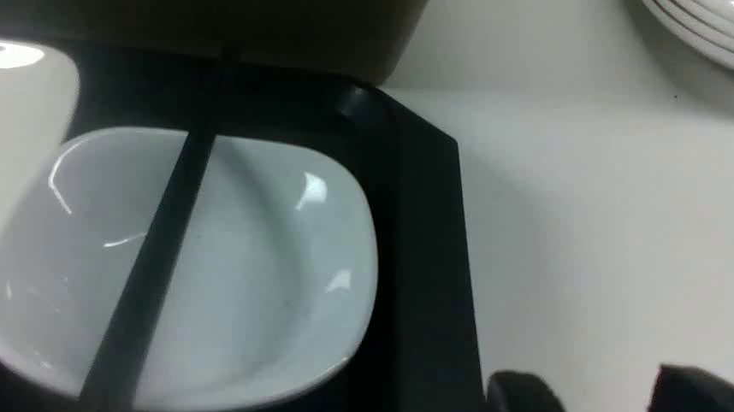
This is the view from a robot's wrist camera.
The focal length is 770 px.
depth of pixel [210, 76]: 37.6 cm.
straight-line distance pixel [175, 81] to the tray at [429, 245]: 16.9 cm.
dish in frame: Yes.
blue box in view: No.
